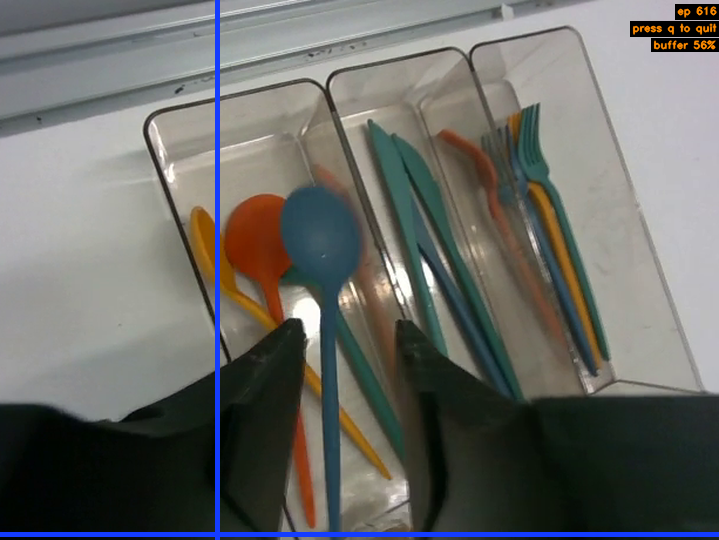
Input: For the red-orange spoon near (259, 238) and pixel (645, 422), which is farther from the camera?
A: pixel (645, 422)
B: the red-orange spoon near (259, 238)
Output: B
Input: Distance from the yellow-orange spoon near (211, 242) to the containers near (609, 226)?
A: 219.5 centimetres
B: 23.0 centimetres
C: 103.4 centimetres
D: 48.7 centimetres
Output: B
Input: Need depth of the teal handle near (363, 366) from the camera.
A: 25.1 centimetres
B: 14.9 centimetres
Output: A
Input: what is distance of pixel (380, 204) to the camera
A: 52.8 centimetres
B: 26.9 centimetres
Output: B
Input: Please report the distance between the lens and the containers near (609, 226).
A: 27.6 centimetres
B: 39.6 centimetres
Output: A
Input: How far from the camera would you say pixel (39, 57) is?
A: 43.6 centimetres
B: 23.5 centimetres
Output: B
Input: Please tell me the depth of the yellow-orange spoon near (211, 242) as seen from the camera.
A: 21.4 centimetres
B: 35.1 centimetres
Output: A
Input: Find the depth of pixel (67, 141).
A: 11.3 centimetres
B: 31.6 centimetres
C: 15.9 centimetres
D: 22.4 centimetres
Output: D
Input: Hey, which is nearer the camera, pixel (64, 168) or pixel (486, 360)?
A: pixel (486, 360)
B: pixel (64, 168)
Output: B
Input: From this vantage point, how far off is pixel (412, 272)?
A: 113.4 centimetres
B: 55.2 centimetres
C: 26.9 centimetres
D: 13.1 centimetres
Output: C
